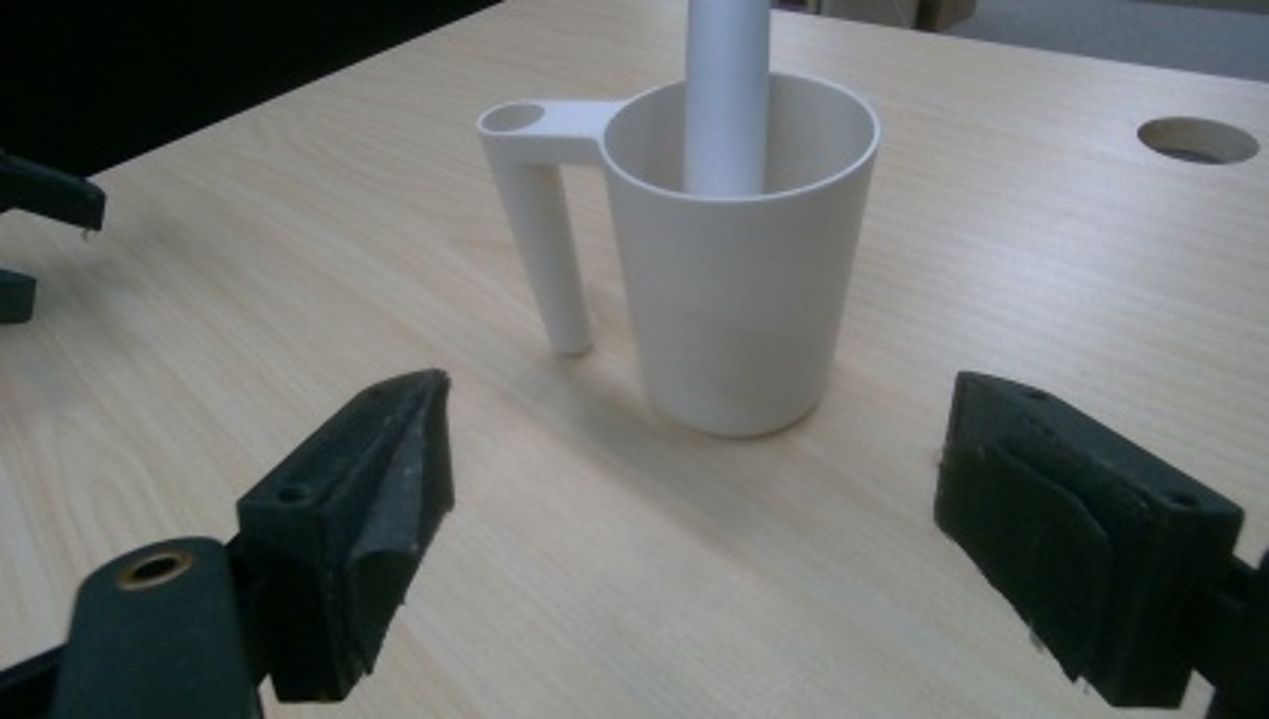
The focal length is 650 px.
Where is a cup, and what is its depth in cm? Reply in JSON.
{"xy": [734, 262], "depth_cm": 17.2}
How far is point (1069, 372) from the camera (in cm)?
23.2
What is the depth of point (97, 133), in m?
0.48
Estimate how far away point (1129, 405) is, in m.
0.22
